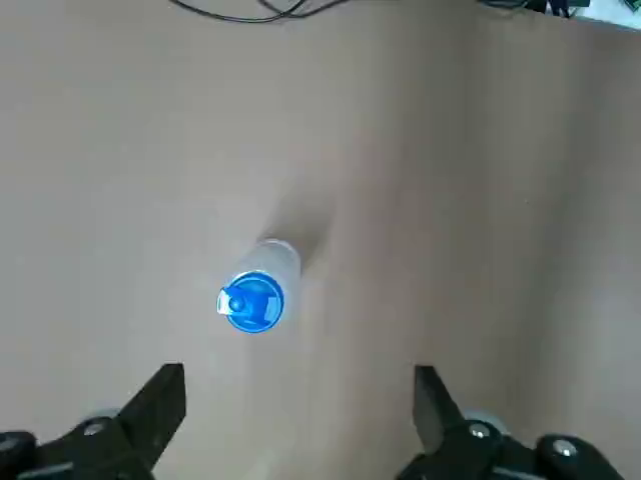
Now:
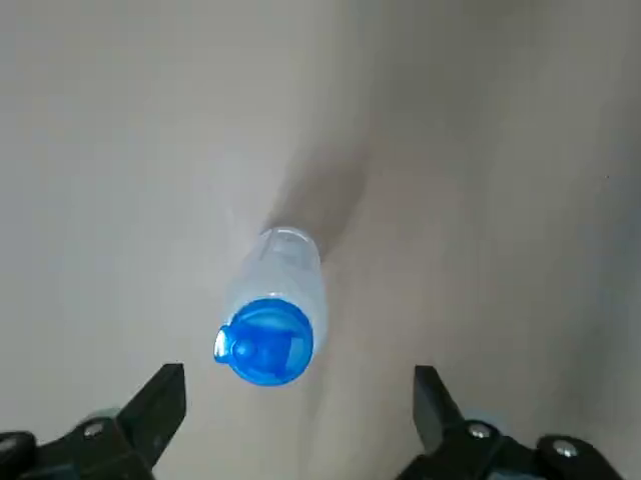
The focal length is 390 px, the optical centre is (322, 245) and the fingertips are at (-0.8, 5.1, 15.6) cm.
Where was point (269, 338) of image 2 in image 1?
[253, 297]
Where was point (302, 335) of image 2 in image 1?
[276, 296]
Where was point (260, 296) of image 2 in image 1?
[249, 271]
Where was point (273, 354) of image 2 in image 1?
[256, 308]
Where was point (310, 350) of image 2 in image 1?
[281, 308]
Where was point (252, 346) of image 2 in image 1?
[242, 302]
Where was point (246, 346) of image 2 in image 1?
[238, 302]
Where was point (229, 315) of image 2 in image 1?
[228, 282]
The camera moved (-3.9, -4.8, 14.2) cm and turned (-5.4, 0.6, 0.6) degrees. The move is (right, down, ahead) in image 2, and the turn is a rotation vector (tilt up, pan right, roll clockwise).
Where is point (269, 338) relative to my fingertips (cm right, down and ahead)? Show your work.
Same point in image 1: (253, 297)
Lens distortion: small
With the camera's turn undone = (253, 297) rotated by (5.4, -0.6, -0.6) degrees = (250, 261)
Parallax in y = 261 − 338 = -77 px
Pixels from centre = 261 − 245 = 16 px
Depth = (focal length × move down − pixels from centre × move ahead) ÷ parallax = (390 × (-4.8) − 16 × 14.2) ÷ (-77) = (-1872 − 227.2) ÷ (-77) = -2099.2 ÷ (-77) = 27.3 cm
Right of the camera = (x − centre x) × depth ÷ focal length = (269 − 322) × 27.3 ÷ 390 = -3.7 cm
Down from the camera = (y − centre y) × depth ÷ focal length = (338 − 245) × 27.3 ÷ 390 = 6.5 cm
From the fingertips = (right, down, depth) − fingertips = (-3.7, 6.5, 27.3) − (-0.8, 5.1, 15.6) = (-2.9, 1.4, 11.7) cm
If I closed now, would that point be between the fingertips? no
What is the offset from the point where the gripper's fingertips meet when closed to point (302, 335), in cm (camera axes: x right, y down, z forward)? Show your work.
Same point in image 1: (276, 296)
Lens distortion: small
With the camera's turn undone = (276, 296) rotated by (5.4, -0.6, -0.6) degrees = (273, 259)
Parallax in y = 259 − 335 = -76 px
Pixels from centre = 259 − 245 = 14 px
Depth = (focal length × move down − pixels from centre × move ahead) ÷ parallax = (390 × (-4.8) − 14 × 14.2) ÷ (-76) = (-1872 − 198.8) ÷ (-76) = -2070.8 ÷ (-76) = 27.2 cm
Right of the camera = (x − centre x) × depth ÷ focal length = (302 − 322) × 27.2 ÷ 390 = -1.4 cm
Down from the camera = (y − centre y) × depth ÷ focal length = (335 − 245) × 27.2 ÷ 390 = 6.3 cm
From the fingertips = (right, down, depth) − fingertips = (-1.4, 6.3, 27.2) − (-0.8, 5.1, 15.6) = (-0.6, 1.2, 11.6) cm
If I closed now, would that point be between the fingertips? no
